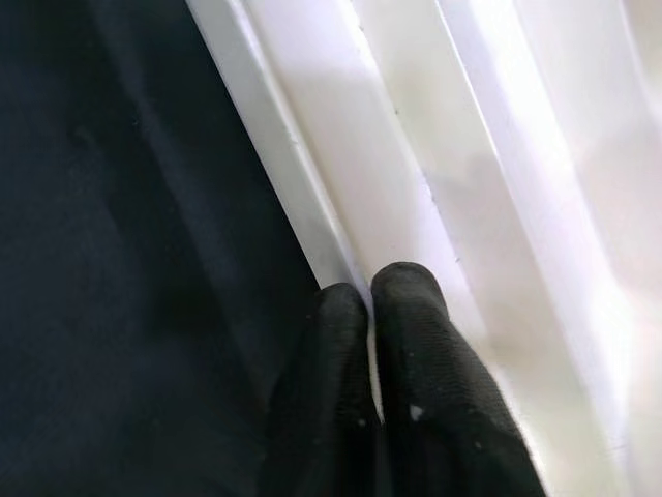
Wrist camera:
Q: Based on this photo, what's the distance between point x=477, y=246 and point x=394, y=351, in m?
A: 0.113 m
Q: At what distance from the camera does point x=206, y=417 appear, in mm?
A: 137 mm
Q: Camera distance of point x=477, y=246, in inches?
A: 6.7 in
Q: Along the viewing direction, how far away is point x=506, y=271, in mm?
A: 171 mm
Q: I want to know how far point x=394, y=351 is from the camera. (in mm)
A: 69 mm
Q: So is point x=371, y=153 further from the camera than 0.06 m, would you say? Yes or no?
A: yes
